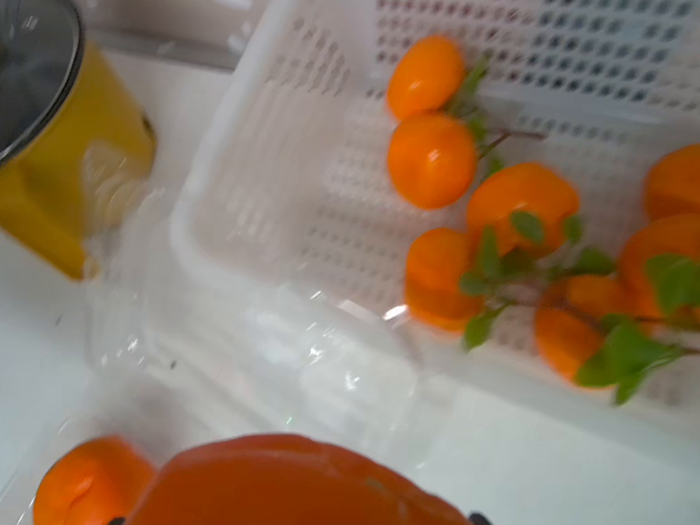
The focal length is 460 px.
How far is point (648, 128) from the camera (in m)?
0.321
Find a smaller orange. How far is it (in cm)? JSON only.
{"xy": [429, 73], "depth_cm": 31.4}
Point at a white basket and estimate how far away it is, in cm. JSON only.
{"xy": [650, 42], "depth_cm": 29.1}
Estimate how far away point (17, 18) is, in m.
0.344
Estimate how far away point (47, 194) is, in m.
0.329
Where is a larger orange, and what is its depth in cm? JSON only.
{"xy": [528, 186], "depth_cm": 26.6}
